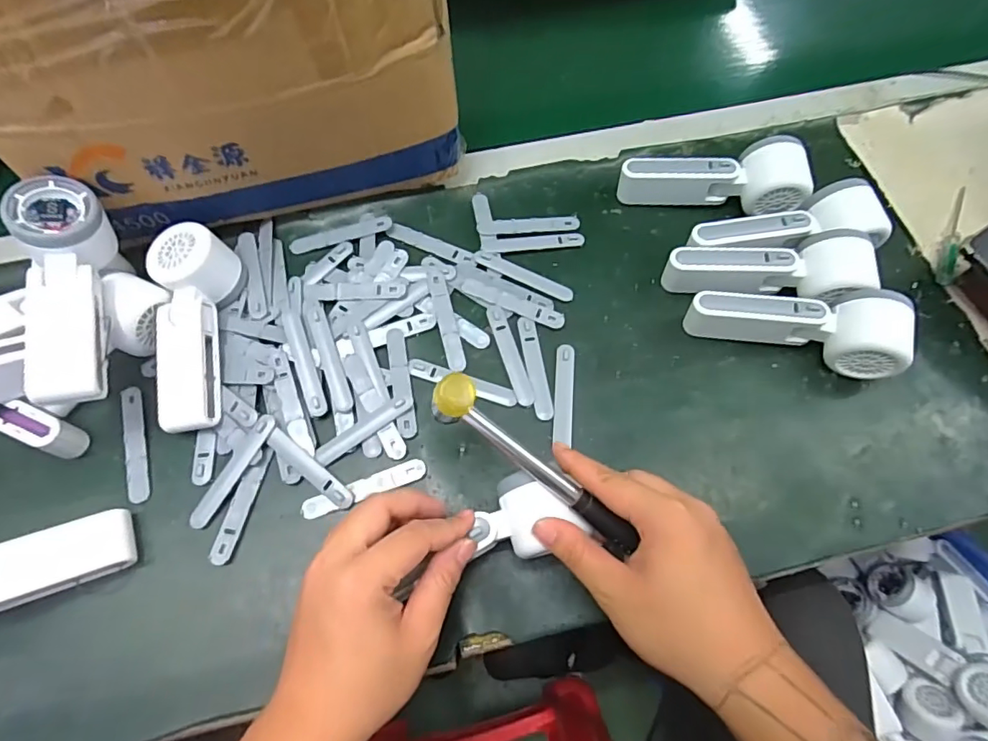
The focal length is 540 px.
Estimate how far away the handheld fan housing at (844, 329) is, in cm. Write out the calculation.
Edges: (683, 330), (915, 330)
Real size ≈ 18.8 cm
Size in the image = 915 − 683 = 232 px
Depth = focal length × real size / size in the image = 540 × 18.8 / 232 = 43.8 cm
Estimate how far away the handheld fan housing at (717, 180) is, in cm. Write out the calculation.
Edges: (616, 197), (811, 168)
Real size ≈ 18.2 cm
Size in the image = √((811 − 616)² + (197 − 168)²) = 197 px
Depth = focal length × real size / size in the image = 540 × 18.2 / 197 = 49.9 cm
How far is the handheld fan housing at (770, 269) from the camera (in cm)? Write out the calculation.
Edges: (661, 283), (877, 262)
Real size ≈ 18.6 cm
Size in the image = √((877 − 661)² + (283 − 262)²) = 217 px
Depth = focal length × real size / size in the image = 540 × 18.6 / 217 = 46.3 cm
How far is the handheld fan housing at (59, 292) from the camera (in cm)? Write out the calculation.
Edges: (57, 175), (57, 408)
Real size ≈ 17.2 cm
Size in the image = 408 − 175 = 233 px
Depth = focal length × real size / size in the image = 540 × 17.2 / 233 = 39.9 cm
